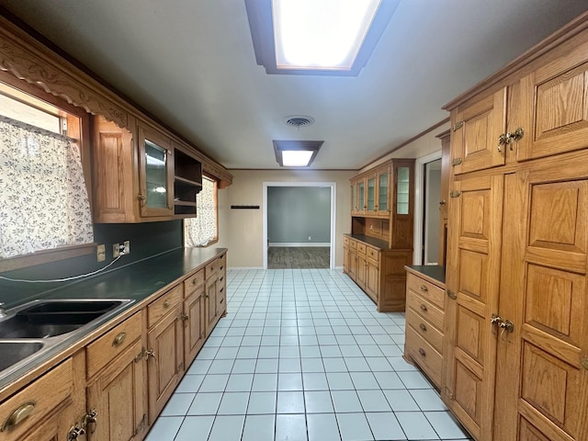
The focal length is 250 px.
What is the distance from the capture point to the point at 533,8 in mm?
1166

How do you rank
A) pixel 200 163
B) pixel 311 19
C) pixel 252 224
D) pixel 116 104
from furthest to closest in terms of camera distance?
pixel 252 224 > pixel 200 163 > pixel 116 104 > pixel 311 19

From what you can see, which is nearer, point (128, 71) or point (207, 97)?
point (128, 71)

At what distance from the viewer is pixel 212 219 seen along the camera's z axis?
15.6ft

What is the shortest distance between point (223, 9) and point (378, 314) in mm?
3437

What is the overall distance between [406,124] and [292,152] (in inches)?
61.2

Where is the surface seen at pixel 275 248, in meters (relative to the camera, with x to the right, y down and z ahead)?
(-0.70, 1.04, 9.31)

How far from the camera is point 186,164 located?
10.8ft

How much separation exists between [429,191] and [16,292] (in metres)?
4.02

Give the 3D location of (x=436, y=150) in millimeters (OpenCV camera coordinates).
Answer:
(1646, -810, 2877)

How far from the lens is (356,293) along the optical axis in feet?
13.7

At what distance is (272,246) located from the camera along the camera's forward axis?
9.67m

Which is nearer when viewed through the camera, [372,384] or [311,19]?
[311,19]

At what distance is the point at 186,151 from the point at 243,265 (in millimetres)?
3595

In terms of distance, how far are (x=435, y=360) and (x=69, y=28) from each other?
10.1 feet

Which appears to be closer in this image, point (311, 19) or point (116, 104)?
point (311, 19)

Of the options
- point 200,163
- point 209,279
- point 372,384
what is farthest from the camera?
point 200,163

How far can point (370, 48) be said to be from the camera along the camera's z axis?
134 centimetres

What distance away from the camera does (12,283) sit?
51.5 inches

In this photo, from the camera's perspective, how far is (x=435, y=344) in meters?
1.87

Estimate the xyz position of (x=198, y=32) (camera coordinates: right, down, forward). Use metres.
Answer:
(-0.51, -1.00, 1.33)

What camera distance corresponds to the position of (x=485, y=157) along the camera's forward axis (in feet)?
4.38

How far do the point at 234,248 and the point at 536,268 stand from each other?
536 centimetres
